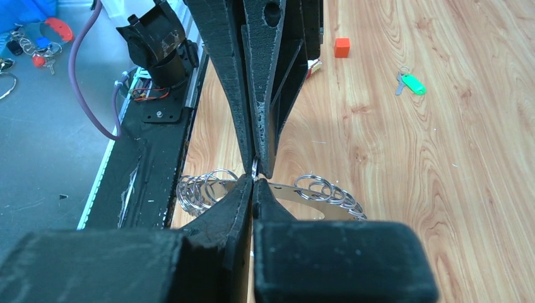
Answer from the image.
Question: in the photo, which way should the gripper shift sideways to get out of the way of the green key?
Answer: left

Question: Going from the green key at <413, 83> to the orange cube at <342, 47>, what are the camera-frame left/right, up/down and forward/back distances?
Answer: 11.6 centimeters to the left, 7.4 centimeters up and 3.2 centimeters forward

